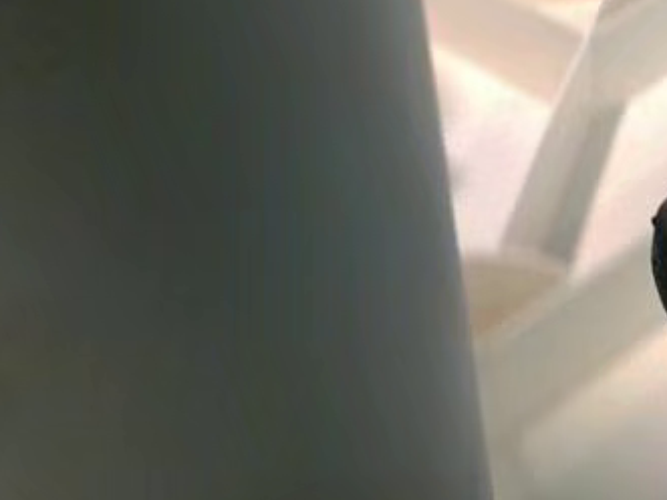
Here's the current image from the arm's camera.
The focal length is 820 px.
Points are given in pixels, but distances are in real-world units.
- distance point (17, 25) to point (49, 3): 0.003 meters
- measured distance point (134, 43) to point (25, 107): 0.012 meters
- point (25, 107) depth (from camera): 0.072 meters
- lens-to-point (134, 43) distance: 0.076 meters
